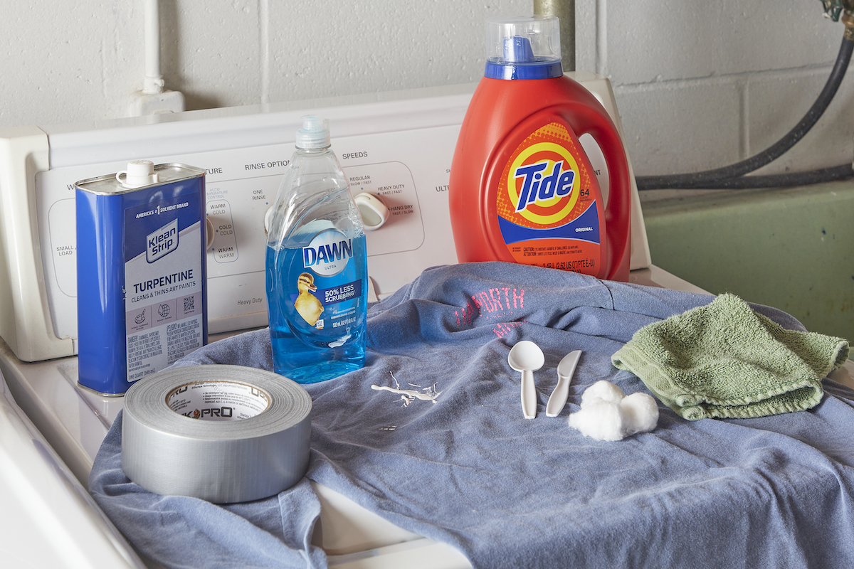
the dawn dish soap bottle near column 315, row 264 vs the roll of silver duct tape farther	The dawn dish soap bottle
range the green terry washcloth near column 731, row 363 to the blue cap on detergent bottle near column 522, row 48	1.2 ft
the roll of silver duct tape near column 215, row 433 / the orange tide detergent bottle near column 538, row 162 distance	1.6 ft
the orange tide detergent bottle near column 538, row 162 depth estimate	4.2 ft
